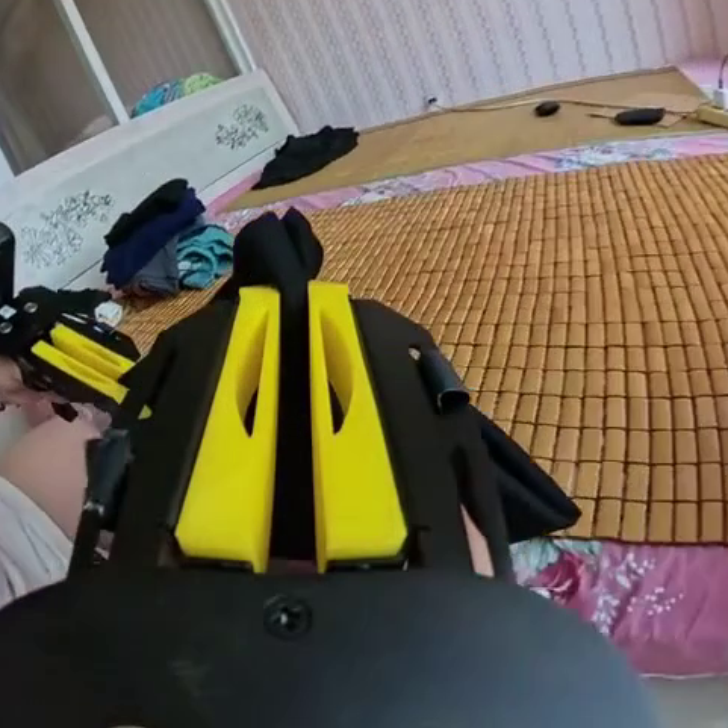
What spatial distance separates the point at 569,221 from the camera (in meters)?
0.77

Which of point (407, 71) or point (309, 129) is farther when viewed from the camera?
point (309, 129)

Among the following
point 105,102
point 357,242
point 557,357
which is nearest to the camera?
point 557,357

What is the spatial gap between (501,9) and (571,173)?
4.227 ft

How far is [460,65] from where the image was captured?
1761 millimetres

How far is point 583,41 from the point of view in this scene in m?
1.48

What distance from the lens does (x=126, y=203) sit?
1497 millimetres

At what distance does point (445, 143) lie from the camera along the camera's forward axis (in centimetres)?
145.7

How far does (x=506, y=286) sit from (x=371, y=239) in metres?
0.42

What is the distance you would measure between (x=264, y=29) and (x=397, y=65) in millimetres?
831

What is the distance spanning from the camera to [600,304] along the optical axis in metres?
0.57

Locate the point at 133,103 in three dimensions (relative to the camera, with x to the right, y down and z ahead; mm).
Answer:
(-1282, -1449, 1852)

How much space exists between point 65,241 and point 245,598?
175.8 centimetres

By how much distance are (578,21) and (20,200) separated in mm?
2531

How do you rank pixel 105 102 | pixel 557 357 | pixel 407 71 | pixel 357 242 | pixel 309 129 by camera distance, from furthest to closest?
pixel 309 129
pixel 407 71
pixel 105 102
pixel 357 242
pixel 557 357

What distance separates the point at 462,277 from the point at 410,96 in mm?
1729

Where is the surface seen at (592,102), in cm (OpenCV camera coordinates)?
(91.6, -92.7, 130.4)

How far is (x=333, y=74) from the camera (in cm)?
198.6

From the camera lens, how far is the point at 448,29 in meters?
1.64

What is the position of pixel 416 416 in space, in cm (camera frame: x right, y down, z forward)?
(1.0, 1.0, 8.4)

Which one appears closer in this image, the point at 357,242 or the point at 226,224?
the point at 357,242

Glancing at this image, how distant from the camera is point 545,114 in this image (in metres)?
1.33

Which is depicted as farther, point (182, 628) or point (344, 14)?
point (344, 14)
